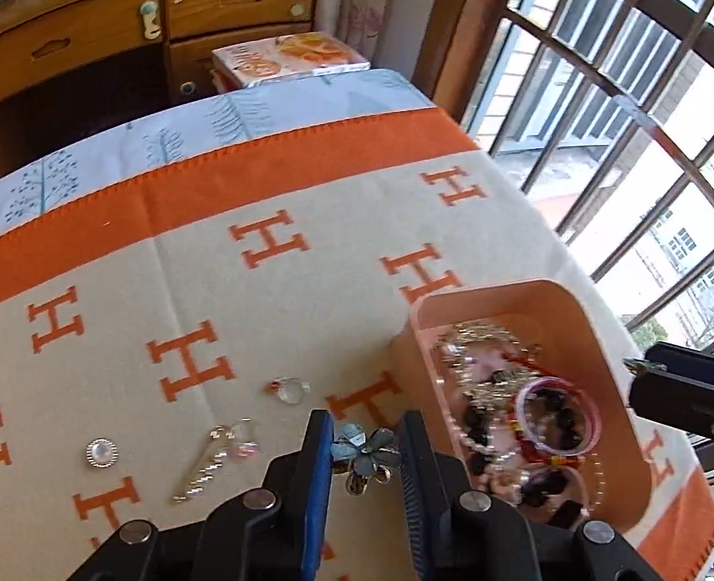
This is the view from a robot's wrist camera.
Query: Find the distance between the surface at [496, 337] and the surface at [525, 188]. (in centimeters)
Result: ~61.7 centimeters.
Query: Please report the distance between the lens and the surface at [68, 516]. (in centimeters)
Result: ~17.0 centimeters.
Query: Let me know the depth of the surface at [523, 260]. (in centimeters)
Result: ~32.3 centimeters.
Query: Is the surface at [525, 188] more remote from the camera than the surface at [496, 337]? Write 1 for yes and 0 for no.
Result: 1
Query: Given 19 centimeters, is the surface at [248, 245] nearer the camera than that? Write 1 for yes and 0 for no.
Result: 0
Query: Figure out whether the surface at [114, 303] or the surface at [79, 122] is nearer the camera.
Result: The surface at [114, 303].
